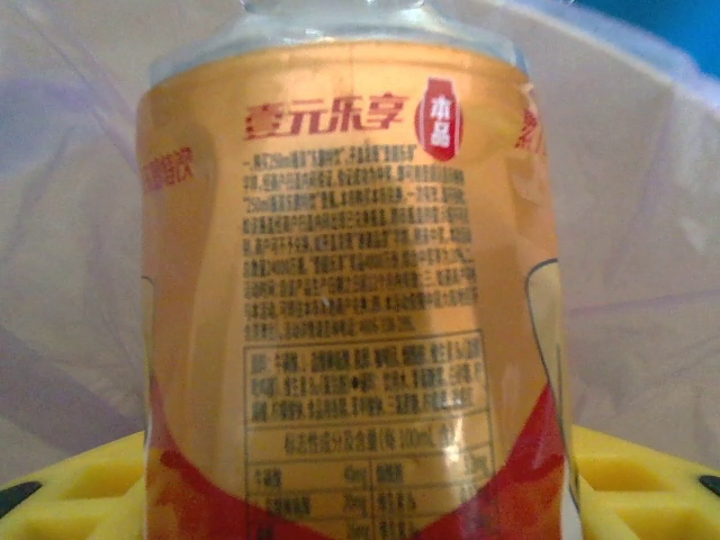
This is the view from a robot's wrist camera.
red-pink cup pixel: no red-pink cup visible
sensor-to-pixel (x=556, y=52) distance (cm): 13
